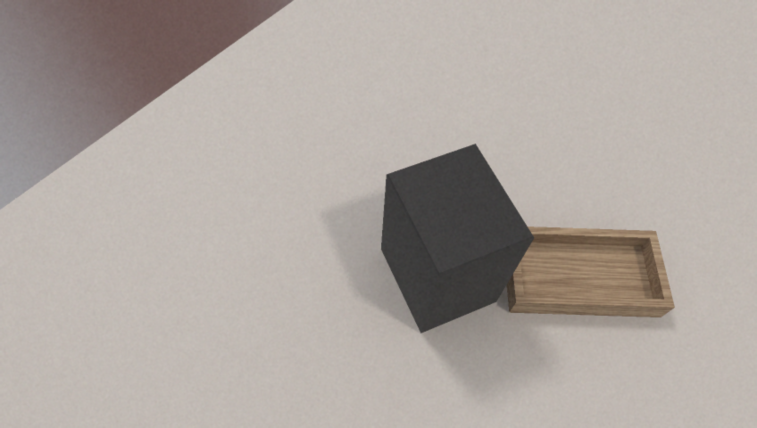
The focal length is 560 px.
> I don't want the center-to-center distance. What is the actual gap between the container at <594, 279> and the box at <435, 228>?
0.008 metres
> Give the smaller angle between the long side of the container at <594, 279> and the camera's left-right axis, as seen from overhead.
1 degree
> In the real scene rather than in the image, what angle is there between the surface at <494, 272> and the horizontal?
90 degrees
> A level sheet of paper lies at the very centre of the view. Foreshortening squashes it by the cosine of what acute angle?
29 degrees
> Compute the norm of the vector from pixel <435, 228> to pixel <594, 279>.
0.141 metres
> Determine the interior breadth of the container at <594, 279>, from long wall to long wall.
0.041 metres
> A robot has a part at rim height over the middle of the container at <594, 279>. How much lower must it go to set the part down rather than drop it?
0.013 metres
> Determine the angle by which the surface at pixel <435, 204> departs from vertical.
90 degrees
